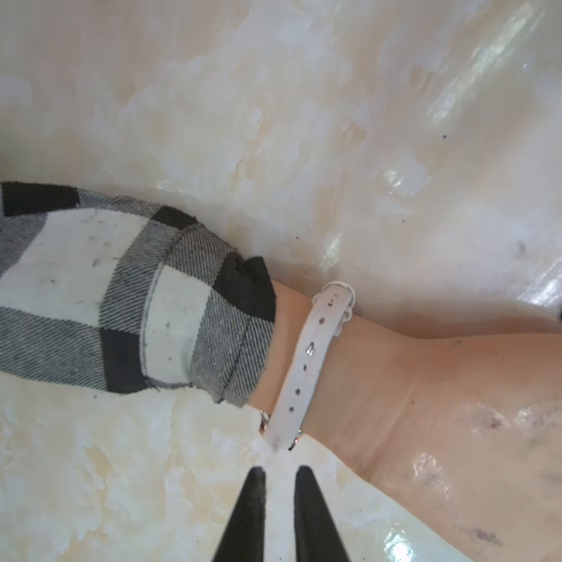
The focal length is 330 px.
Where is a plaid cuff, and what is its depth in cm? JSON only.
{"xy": [64, 284], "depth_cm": 11.7}
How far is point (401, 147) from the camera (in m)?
0.13
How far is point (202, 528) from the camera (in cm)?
19.3
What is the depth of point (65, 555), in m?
0.23
